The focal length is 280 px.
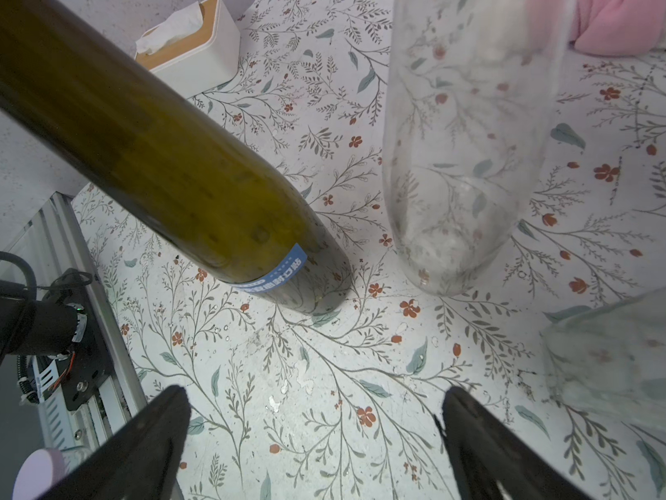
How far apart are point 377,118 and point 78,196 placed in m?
0.56

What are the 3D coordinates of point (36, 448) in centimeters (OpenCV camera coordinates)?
(-38.3, 23.8, 33.9)

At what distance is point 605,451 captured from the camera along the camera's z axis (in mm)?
205

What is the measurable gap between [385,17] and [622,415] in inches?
18.91

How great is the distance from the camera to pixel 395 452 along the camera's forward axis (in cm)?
23.6

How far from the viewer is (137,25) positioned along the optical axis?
18.86 inches

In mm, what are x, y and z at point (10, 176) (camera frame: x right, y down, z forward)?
(-586, -125, 465)

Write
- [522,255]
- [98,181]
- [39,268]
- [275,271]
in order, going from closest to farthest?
[98,181] < [275,271] < [522,255] < [39,268]

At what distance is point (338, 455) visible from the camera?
24.7cm

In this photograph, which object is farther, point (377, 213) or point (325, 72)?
point (325, 72)

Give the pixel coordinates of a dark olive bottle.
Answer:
[160, 173]

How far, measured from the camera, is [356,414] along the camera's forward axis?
253 millimetres

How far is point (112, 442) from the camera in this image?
66 mm

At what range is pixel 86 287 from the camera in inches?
15.69

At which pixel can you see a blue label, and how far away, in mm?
(278, 270), 167 mm

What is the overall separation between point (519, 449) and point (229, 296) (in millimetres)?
310

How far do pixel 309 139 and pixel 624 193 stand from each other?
317mm

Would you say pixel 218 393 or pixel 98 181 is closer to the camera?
pixel 98 181

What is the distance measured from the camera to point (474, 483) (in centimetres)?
8.4
